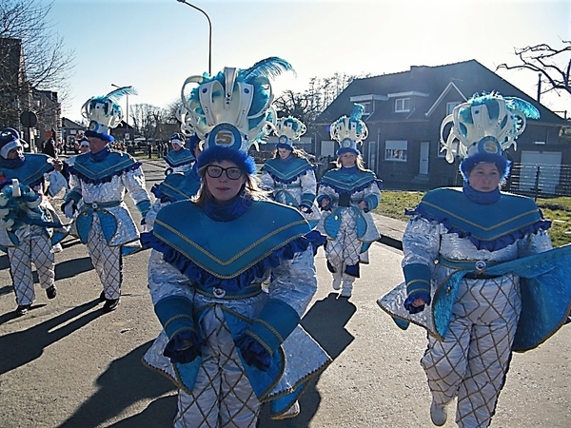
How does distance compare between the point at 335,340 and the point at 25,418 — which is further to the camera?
the point at 335,340

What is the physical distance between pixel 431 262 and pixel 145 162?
4069 cm

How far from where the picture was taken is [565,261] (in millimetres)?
3135

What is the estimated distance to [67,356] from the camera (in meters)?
4.79

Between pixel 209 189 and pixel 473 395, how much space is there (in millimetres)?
2075

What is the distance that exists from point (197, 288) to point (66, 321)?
148 inches

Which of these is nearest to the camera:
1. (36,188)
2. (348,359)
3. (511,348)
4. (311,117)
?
(511,348)

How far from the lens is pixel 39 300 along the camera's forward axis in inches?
252

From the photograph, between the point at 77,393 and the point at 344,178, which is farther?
the point at 344,178

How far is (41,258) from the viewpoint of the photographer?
586cm

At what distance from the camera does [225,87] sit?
280 centimetres

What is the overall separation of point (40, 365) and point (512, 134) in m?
4.32

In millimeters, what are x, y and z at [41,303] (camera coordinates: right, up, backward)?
(-2963, -1092, -6242)

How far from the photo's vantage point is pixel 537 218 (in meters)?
3.28

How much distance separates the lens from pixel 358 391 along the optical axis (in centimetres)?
418

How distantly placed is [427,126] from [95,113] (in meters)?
24.7

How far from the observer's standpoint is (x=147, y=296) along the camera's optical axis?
663cm

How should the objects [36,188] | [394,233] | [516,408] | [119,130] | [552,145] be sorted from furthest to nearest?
[119,130], [552,145], [394,233], [36,188], [516,408]

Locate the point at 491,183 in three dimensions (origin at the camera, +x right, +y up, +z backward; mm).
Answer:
(1310, 197, -3270)

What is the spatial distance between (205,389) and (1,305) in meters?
4.72

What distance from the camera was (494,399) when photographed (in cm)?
319

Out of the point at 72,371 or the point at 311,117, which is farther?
the point at 311,117

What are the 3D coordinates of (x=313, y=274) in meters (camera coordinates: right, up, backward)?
(0.14, -0.31, -2.65)
